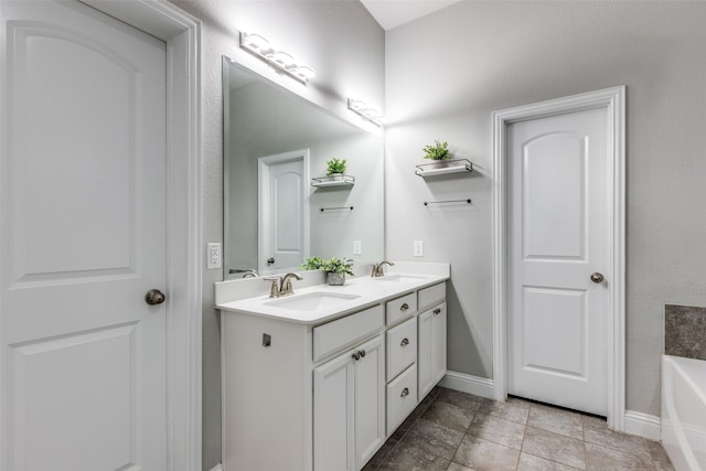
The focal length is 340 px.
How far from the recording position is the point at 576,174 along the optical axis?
225 centimetres

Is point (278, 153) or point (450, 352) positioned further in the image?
point (450, 352)

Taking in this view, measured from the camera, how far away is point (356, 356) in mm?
1547

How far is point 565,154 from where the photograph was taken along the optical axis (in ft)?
7.51

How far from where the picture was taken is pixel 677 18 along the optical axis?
1.91 m

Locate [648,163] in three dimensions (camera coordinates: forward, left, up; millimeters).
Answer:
(1981, -1734, 421)

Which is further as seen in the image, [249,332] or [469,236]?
[469,236]

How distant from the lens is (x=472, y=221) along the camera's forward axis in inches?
99.9

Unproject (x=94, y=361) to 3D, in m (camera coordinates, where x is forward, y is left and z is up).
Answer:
(1.28, 0.99, -0.48)

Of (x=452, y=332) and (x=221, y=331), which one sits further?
(x=452, y=332)

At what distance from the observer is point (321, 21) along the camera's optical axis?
223 centimetres

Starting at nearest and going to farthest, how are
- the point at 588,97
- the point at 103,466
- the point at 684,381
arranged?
the point at 103,466
the point at 684,381
the point at 588,97

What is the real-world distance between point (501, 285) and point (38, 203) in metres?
2.54

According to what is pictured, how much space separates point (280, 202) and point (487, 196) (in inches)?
58.8

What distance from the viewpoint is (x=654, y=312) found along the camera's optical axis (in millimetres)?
1972

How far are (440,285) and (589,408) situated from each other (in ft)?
4.02

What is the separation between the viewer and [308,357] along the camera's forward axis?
1291mm

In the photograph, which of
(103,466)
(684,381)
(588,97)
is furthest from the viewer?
(588,97)

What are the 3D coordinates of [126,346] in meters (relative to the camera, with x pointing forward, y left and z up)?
(1.37, 0.92, -0.45)

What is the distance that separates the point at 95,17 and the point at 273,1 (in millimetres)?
905

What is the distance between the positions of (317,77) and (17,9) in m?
1.43

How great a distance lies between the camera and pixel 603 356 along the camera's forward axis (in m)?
2.17

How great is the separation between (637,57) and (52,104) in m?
2.93
